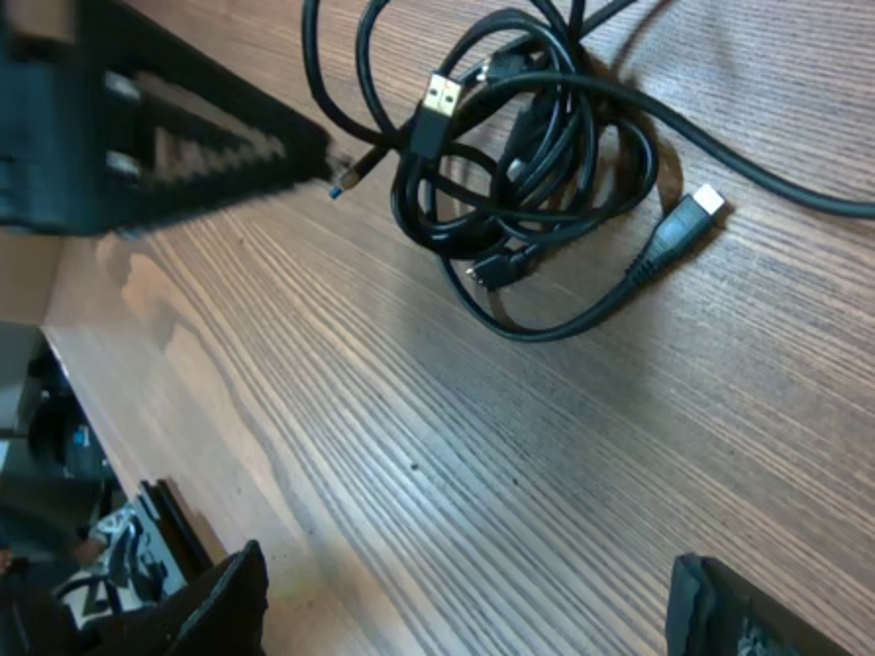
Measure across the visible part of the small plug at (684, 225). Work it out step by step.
Physical span: about 4.3 cm
Endpoints: (636, 278), (716, 192)
Apparent span = sqrt((716 - 636)^2 + (278 - 192)^2) = 117 px
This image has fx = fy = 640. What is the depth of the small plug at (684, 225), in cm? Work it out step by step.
Distance from the camera = focal length * physical span / apparent span = 640 * 4.3 / 117 = 23.5 cm
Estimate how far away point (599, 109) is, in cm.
26.6
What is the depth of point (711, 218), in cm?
23.7
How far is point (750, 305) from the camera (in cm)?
22.9
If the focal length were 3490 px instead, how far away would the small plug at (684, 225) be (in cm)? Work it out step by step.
Distance from the camera = focal length * physical span / apparent span = 3490 * 4.3 / 117 = 128.3 cm
